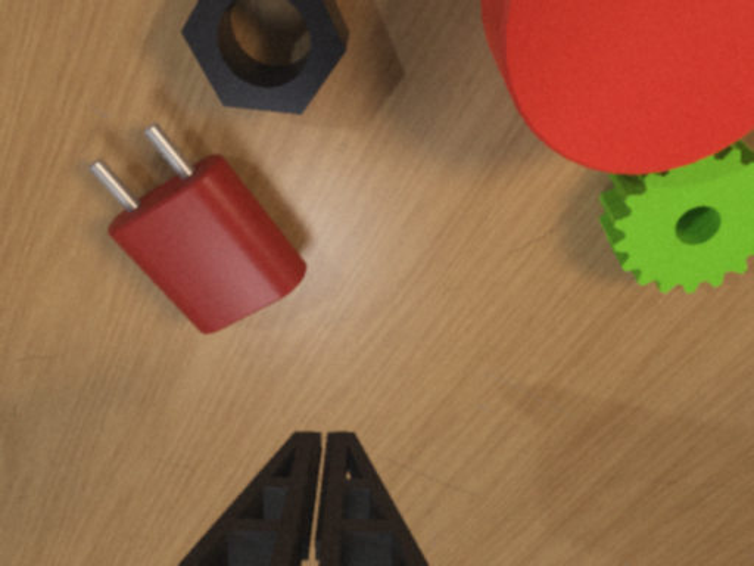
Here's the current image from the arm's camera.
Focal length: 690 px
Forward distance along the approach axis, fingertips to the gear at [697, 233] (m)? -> The gear at [697, 233] is 0.050 meters ahead.
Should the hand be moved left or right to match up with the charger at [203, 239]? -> Going by the photo, left.
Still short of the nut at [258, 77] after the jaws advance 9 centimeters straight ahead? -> No
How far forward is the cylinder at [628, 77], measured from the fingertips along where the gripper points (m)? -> 0.014 meters or so.
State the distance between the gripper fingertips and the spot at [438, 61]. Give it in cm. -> Close to 9.7 centimeters.
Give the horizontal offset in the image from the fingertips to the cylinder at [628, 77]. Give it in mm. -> That's 62 millimeters right.
